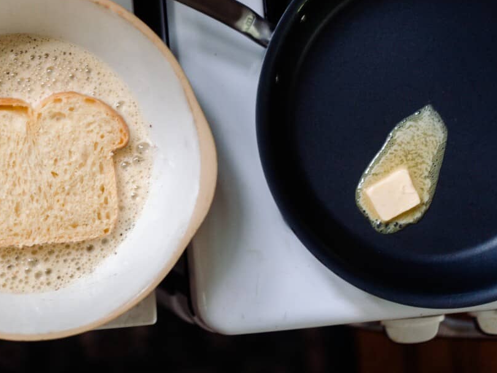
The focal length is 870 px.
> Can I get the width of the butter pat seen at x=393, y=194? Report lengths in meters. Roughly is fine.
About 0.03 meters.
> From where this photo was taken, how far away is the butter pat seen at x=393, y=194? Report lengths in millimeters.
It's about 610 millimeters away.
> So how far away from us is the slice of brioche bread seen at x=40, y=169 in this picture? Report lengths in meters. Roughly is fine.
It's 0.60 meters away.
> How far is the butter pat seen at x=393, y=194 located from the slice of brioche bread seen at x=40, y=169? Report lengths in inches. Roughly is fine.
approx 10 inches
